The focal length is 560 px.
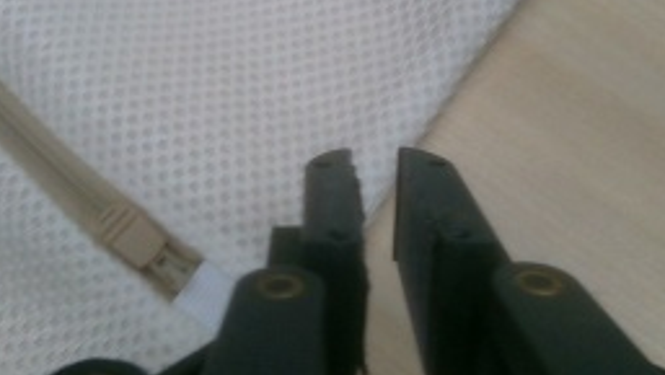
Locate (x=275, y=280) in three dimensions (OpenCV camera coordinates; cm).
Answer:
(-0.7, 1.1, 6.8)

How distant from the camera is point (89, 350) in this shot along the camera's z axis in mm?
129

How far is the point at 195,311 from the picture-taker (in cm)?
13.0

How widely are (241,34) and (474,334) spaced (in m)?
0.113

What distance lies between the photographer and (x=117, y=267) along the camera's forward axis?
0.469 feet

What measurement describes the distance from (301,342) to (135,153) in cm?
10.6

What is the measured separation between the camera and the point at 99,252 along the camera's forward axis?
0.472ft

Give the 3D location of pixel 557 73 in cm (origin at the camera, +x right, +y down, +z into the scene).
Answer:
(6.0, -3.1, 15.0)

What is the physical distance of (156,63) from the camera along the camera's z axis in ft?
0.511

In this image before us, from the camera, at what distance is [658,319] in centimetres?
13.6

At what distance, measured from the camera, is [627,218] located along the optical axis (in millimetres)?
141

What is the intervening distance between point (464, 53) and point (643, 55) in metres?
0.048

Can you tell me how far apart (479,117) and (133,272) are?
3.86 inches

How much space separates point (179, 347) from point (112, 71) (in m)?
0.080

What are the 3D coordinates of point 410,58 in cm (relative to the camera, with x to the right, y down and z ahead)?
(2.1, -3.5, 15.0)

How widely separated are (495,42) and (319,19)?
0.049 meters

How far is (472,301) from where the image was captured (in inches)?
2.82

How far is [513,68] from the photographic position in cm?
15.1
